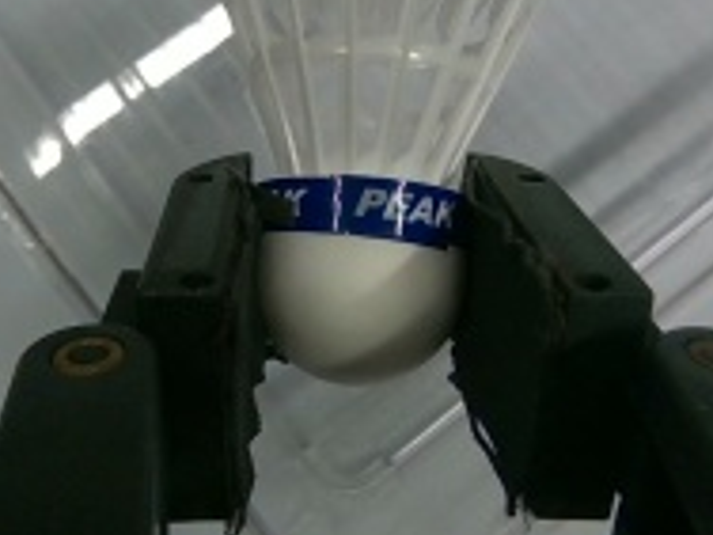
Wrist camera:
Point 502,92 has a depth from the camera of 18.0 cm.
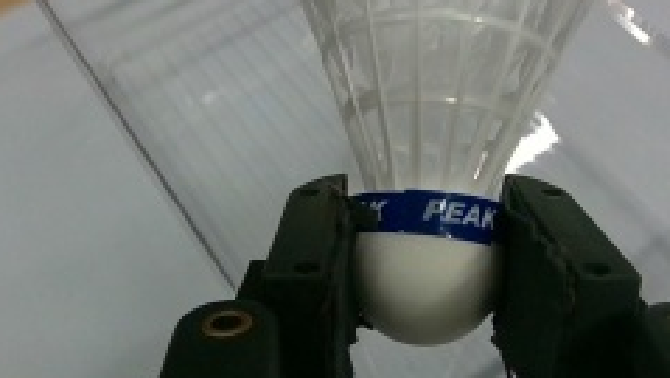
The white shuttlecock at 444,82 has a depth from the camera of 7.9 cm.
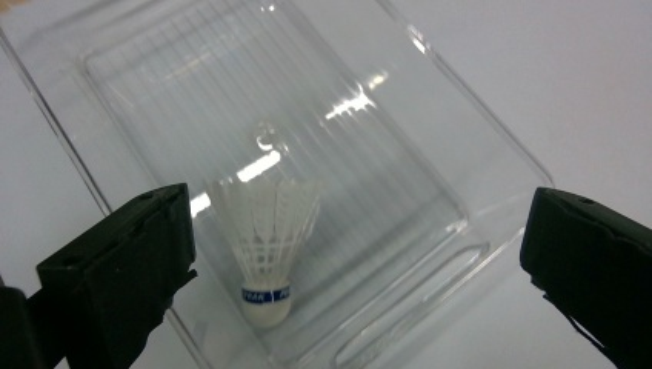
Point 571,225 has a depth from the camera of 7.2 cm.
